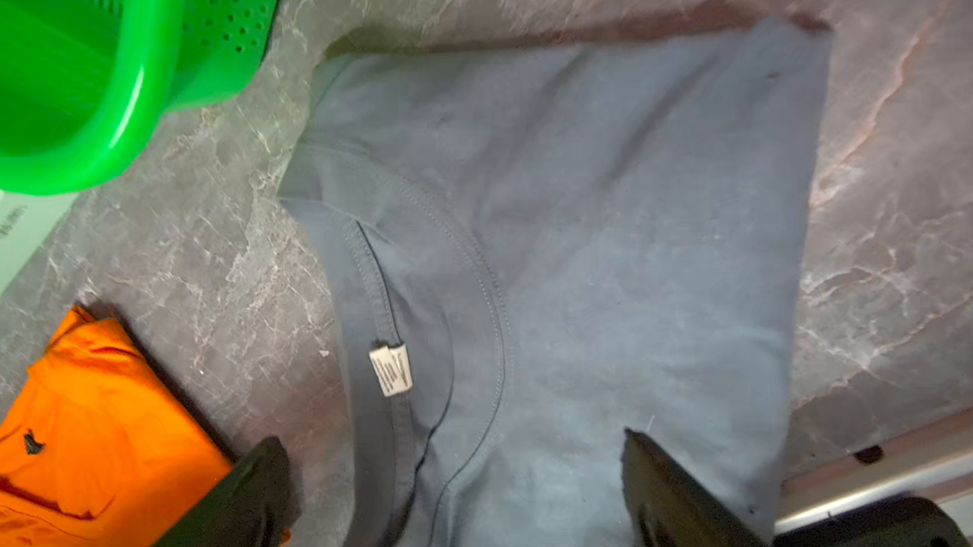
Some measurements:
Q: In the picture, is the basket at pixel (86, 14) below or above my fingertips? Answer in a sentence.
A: The basket at pixel (86, 14) appears above the fingertips in the picture.
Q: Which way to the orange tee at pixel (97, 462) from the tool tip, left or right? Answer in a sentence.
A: To line up with the orange tee at pixel (97, 462), the gripper must shift left.
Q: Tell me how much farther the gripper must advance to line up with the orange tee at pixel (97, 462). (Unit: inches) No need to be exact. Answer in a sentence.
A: In the gripper's forward direction, the gap from the tips to the orange tee at pixel (97, 462) measures 5 in.
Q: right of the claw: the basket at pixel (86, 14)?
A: No
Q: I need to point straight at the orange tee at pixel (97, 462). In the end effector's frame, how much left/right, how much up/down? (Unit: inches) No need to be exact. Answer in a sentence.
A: The sideways and vertical offset from the gripper's axis to the orange tee at pixel (97, 462) is 10 in to the left and 7 in down.
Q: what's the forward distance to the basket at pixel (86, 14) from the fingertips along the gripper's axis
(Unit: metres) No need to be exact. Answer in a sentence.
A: The along-axis distance from the fingertips to the basket at pixel (86, 14) works out to 0.18 m.
